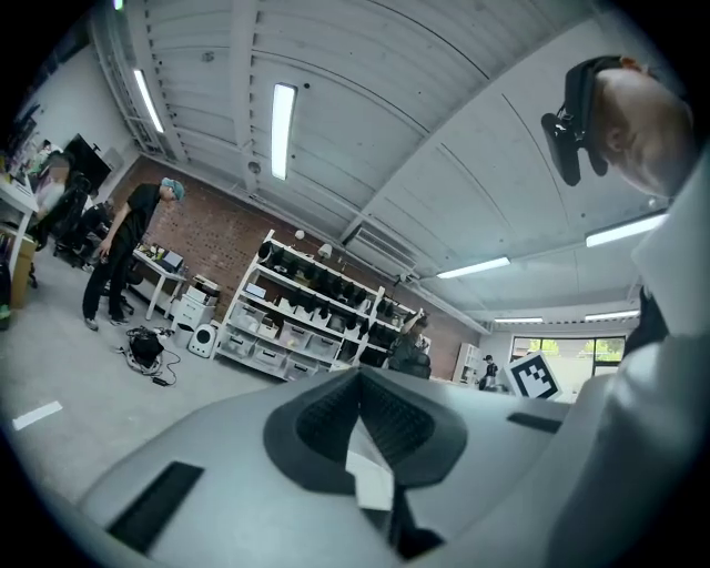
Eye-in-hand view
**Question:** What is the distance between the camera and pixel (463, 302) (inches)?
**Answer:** Close to 163.6 in.

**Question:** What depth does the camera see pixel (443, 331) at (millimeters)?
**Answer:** 4207 mm or so.

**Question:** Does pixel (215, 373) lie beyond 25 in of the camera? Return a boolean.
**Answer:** True

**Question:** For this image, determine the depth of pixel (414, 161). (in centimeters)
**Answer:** Somewhere near 134.6 cm.

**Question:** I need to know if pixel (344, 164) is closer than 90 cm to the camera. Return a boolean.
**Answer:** False

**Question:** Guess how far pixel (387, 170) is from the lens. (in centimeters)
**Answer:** The depth is 174.0 cm.

